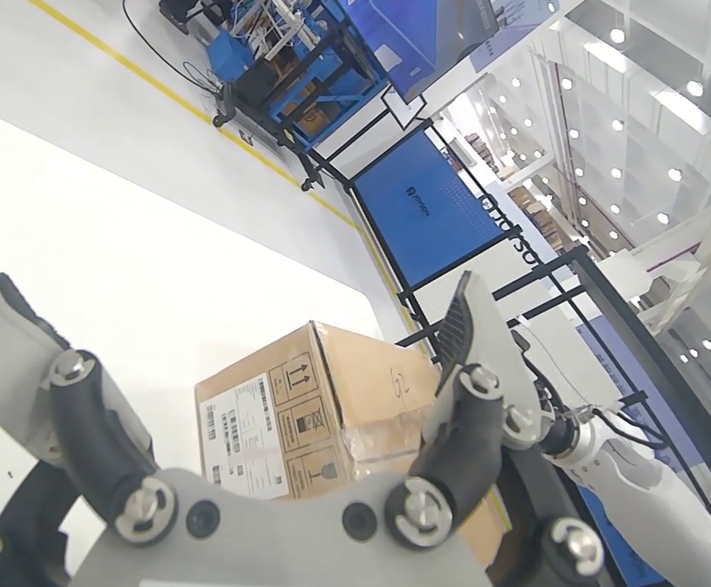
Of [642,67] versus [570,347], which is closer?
[570,347]

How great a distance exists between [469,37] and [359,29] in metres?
0.837

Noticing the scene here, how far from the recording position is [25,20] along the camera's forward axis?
1181 millimetres

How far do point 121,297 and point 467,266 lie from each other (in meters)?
3.316

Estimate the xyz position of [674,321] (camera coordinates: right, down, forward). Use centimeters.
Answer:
(411.5, 35.7, 536.1)

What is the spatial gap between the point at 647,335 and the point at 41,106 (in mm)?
1924

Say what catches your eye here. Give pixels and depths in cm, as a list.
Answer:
- label [239,433]: 32.7 cm

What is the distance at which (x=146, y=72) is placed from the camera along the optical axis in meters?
1.805

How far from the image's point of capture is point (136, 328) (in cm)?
34.4

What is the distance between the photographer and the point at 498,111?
5.254 m

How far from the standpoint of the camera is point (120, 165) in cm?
130.1

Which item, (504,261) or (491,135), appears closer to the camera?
(504,261)

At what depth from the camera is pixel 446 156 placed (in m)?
3.695

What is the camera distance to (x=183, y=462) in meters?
0.330

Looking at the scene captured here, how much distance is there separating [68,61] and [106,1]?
2.998 feet

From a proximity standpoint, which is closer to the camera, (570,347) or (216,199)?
(216,199)

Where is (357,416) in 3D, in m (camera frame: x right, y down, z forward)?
(0.000, 0.099, 0.310)

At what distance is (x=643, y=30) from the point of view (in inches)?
146.98
